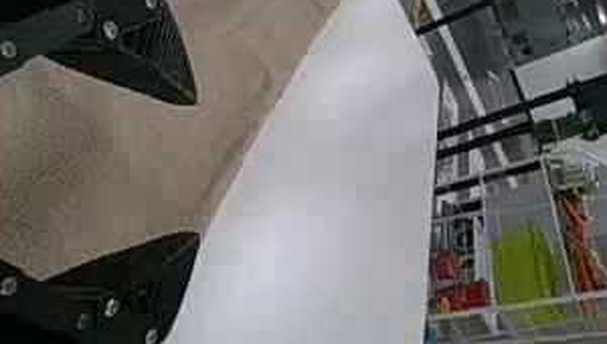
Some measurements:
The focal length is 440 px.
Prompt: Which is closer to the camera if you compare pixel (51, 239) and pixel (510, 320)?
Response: pixel (51, 239)

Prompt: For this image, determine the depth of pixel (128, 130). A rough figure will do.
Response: I'd say 0.30 m.

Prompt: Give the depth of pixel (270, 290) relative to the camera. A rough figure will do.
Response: Looks like 0.40 m.

